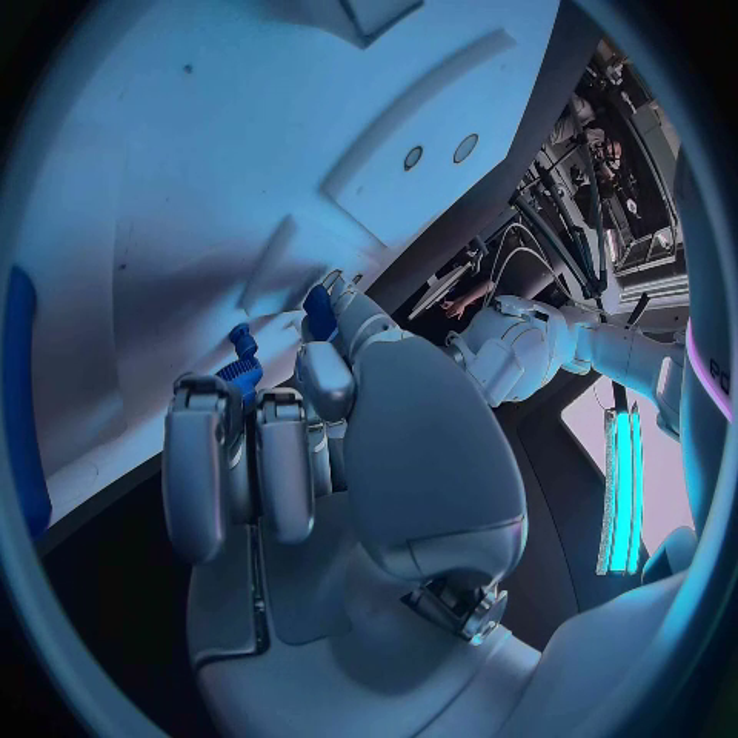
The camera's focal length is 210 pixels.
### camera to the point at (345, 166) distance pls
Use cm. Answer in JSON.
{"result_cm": 7.2}

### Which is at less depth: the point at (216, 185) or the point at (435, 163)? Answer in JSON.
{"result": "point at (216, 185)"}

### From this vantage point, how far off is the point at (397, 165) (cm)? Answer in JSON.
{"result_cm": 8.2}

